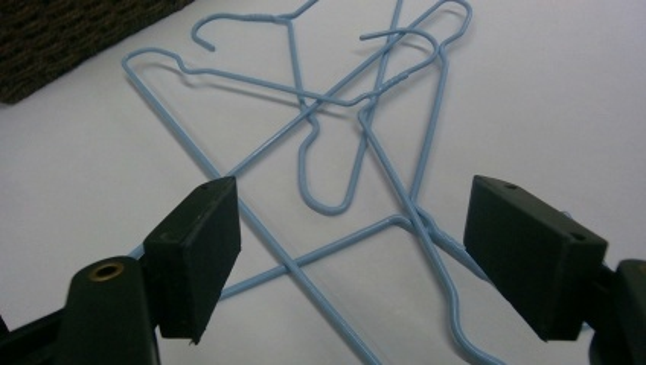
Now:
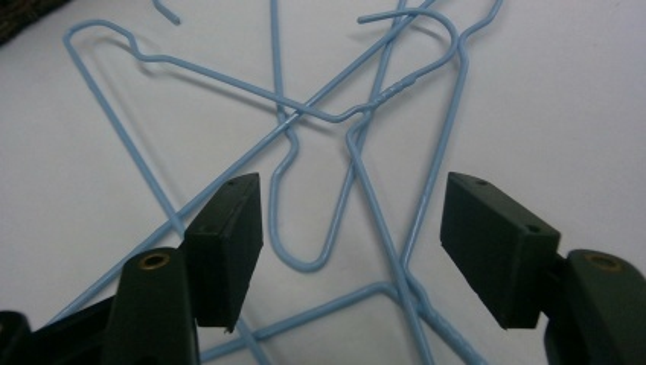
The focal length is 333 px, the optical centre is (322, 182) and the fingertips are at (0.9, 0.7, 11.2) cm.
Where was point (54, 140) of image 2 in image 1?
[112, 136]
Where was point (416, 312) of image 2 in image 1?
[428, 235]
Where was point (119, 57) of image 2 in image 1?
[165, 75]
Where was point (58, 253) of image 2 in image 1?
[118, 216]
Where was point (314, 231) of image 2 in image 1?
[337, 186]
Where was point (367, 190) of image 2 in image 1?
[379, 152]
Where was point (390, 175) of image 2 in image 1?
[395, 142]
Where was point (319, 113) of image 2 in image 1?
[334, 100]
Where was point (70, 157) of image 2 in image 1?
[127, 147]
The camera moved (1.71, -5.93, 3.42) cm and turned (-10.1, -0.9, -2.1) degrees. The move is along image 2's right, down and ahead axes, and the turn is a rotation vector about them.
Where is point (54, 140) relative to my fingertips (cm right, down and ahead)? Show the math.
Match in image 1: (112, 136)
Lens distortion: small
Corrected for the turn = (112, 136) rotated by (10.1, 0.9, 2.1) degrees = (113, 67)
Disparity in y = 67 - 140 = -73 px
Pixels from centre = 67 - 182 = -115 px
Depth = (focal length · move down - pixels from centre · move ahead) / disparity = (333 · (-5.93) - (-115) · 3.42) / (-73) = (-1974.69 - (-393.3)) / (-73) = -1581.39 / (-73) = 21.7 cm
Right of the camera ≈ -17.7 cm
Down from the camera ≈ -2.7 cm
Offset = (right, down, depth) - fingertips = (-17.7, -2.7, 21.7) - (0.9, 0.7, 11.2) = (-18.6, -3.4, 10.5) cm
Between the fingers? no
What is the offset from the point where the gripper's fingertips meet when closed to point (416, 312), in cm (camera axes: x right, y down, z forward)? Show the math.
Match in image 1: (428, 235)
Lens distortion: small
Corrected for the turn = (428, 235) rotated by (10.1, 0.9, 2.1) degrees = (431, 180)
Disparity in y = 180 - 312 = -132 px
Pixels from centre = 180 - 182 = -2 px
Depth = (focal length · move down - pixels from centre · move ahead) / disparity = (333 · (-5.93) - (-2) · 3.42) / (-132) = (-1974.69 - (-6.84)) / (-132) = -1967.85 / (-132) = 14.9 cm
Right of the camera = (x - centre x) · depth / focal length = (416 - 322) · 14.9 / 333 = 4.2 cm
Down from the camera = (y - centre y) · depth / focal length = (312 - 182) · 14.9 / 333 = 5.8 cm
Offset = (right, down, depth) - fingertips = (4.2, 5.8, 14.9) - (0.9, 0.7, 11.2) = (3.3, 5.1, 3.7) cm
Between the fingers? no
